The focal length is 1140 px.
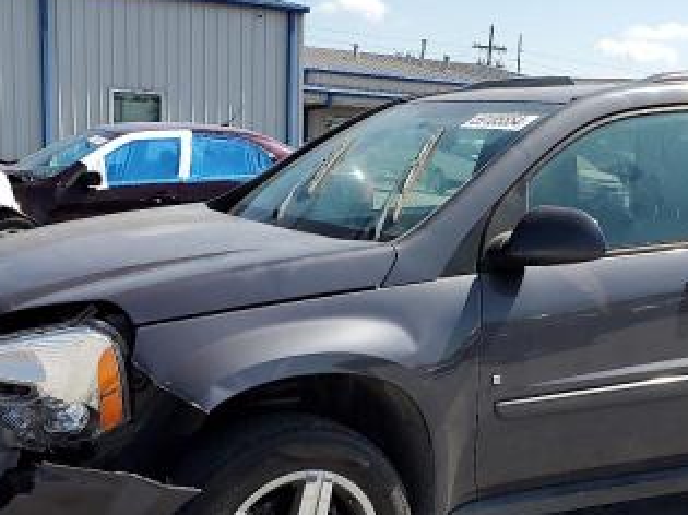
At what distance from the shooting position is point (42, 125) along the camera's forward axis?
25852mm

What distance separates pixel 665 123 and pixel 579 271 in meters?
0.74

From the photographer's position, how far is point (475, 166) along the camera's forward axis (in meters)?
3.78

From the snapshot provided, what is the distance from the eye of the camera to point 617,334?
3.69m

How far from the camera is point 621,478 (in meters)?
3.84

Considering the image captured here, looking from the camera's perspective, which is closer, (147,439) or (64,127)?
(147,439)

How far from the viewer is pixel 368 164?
13.8 ft

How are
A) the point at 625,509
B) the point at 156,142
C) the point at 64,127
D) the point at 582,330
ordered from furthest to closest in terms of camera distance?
the point at 64,127, the point at 156,142, the point at 625,509, the point at 582,330

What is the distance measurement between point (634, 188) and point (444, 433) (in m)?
1.16

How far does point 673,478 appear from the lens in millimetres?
3928

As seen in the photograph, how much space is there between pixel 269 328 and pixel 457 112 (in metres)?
1.44

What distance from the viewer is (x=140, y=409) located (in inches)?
121

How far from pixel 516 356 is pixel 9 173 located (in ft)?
27.2

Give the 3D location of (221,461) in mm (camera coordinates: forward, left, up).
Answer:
(3070, 330, -552)

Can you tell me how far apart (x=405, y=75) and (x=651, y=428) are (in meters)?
41.4

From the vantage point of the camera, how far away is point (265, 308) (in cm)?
326

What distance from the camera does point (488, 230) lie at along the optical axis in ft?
11.8

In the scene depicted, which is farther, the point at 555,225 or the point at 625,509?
the point at 625,509

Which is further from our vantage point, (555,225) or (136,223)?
(136,223)

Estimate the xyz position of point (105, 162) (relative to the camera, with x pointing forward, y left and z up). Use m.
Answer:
(10.98, 2.21, 0.87)

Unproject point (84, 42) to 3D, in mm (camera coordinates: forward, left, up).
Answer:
(26255, 5708, 4714)

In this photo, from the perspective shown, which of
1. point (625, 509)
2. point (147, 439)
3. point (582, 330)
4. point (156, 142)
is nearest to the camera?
point (147, 439)

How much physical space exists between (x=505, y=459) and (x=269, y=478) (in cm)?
85
